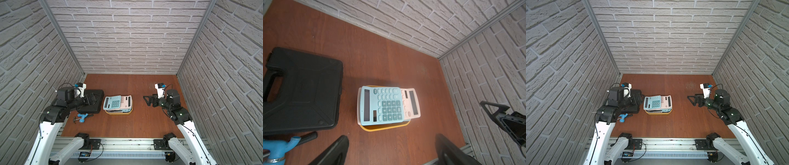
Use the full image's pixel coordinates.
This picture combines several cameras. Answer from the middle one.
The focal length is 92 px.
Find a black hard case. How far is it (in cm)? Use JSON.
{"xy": [303, 92], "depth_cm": 26.6}
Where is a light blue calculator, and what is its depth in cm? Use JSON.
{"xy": [381, 105], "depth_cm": 32.4}
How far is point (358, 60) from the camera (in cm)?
46.5
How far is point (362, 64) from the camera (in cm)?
46.5
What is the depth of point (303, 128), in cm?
24.7
